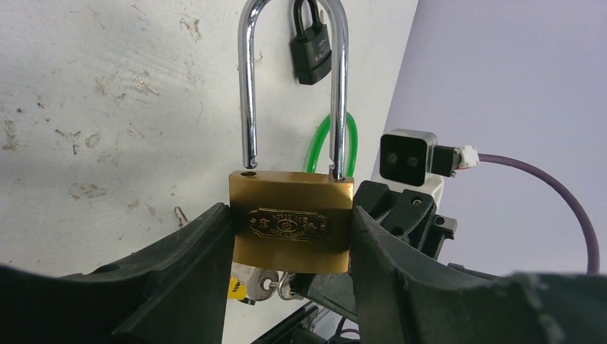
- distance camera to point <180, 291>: 8 cm
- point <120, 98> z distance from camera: 19 cm
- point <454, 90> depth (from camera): 72 cm
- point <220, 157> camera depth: 29 cm
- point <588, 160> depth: 60 cm
